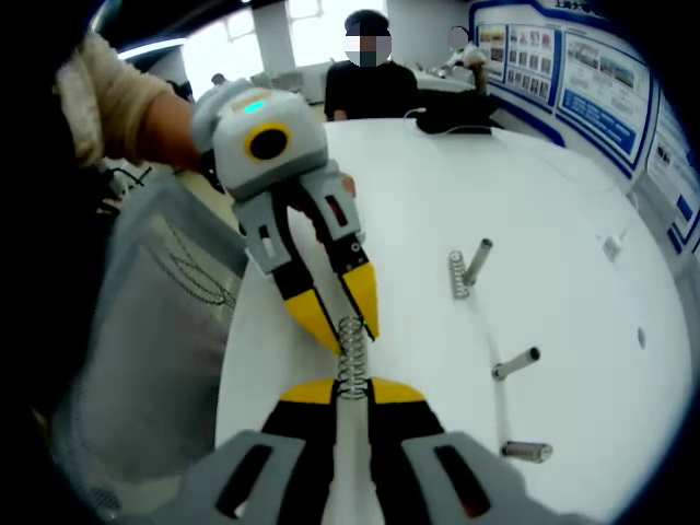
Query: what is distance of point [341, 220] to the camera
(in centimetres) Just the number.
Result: 15.3
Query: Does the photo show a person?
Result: yes
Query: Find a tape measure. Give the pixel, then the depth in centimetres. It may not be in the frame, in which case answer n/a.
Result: n/a
